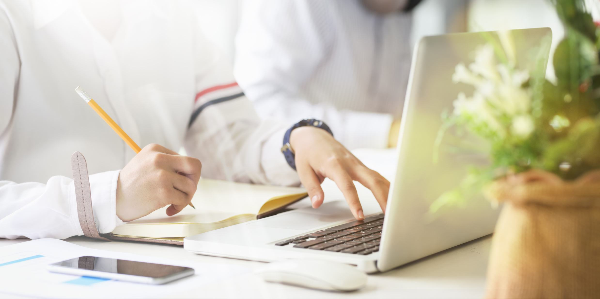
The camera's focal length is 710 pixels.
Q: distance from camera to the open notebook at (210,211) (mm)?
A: 893 millimetres
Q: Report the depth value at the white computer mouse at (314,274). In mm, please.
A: 602 millimetres
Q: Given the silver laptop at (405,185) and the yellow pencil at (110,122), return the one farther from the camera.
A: The yellow pencil
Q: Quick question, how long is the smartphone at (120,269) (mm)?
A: 130 millimetres
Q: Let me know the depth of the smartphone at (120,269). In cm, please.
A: 64 centimetres
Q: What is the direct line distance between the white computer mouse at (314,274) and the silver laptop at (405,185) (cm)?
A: 11 centimetres
